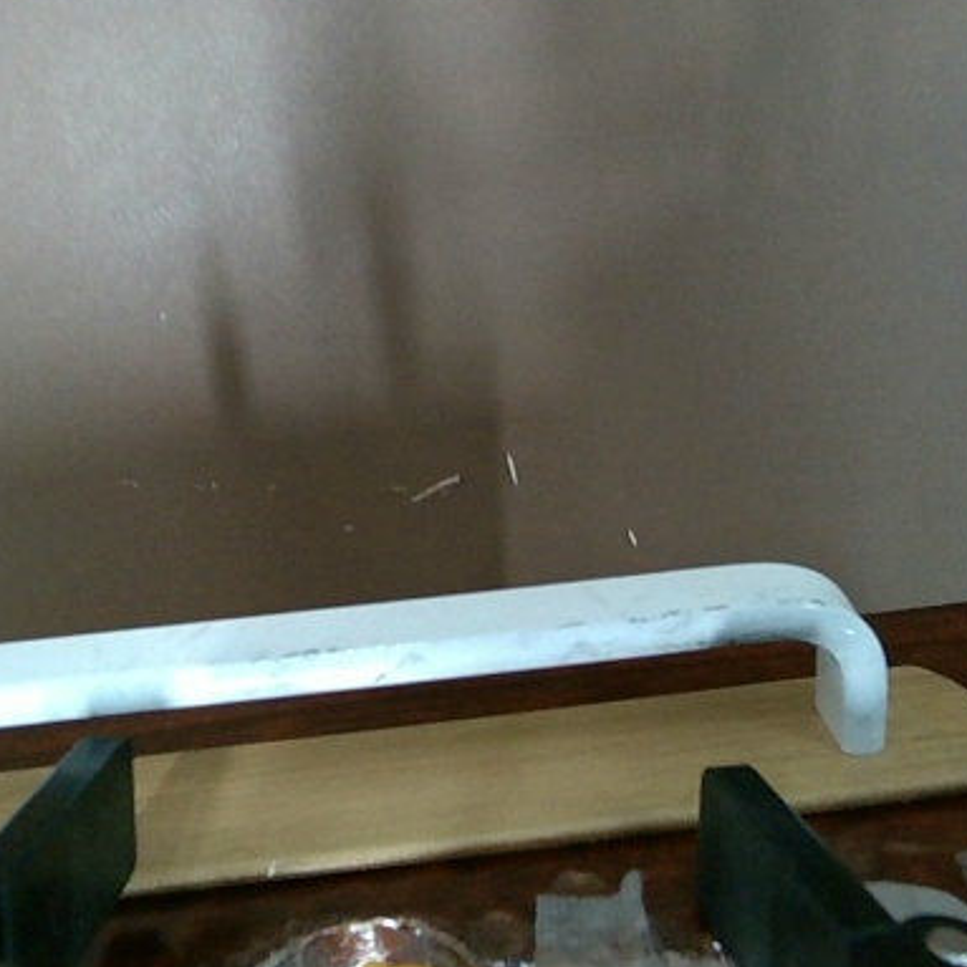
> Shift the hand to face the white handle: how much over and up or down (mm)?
55 to the right / 28 up
